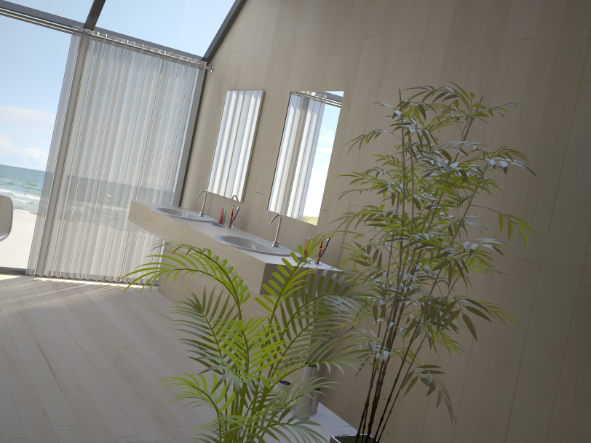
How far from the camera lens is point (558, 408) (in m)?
2.56

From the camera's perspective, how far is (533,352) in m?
2.68

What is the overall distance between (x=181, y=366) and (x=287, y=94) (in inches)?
79.0

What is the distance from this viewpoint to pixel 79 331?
4.19 metres

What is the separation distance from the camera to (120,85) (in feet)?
17.8

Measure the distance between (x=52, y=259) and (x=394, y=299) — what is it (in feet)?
12.2

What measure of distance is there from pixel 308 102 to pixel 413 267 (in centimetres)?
199

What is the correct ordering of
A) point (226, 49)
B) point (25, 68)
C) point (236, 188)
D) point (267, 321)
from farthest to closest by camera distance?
1. point (25, 68)
2. point (226, 49)
3. point (236, 188)
4. point (267, 321)

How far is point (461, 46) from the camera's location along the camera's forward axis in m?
3.21

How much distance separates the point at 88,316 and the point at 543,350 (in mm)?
3129

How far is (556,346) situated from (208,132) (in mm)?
3772

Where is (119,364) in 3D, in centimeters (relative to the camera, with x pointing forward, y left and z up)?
(374, 101, -82)

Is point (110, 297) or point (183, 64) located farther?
point (183, 64)

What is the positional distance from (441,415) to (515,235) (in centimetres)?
91

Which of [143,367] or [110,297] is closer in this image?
[143,367]

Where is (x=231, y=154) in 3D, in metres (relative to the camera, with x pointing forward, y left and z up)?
(5.16, 0.51, 0.54)

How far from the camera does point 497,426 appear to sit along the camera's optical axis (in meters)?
2.78

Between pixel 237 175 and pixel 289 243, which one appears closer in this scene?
pixel 289 243

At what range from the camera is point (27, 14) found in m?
4.98

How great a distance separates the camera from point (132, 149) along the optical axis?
5567mm

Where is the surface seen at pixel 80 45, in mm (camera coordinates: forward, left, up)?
(5186, 1770, 1448)

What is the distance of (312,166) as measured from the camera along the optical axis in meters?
4.21

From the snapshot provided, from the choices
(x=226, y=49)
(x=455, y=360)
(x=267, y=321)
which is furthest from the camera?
(x=226, y=49)
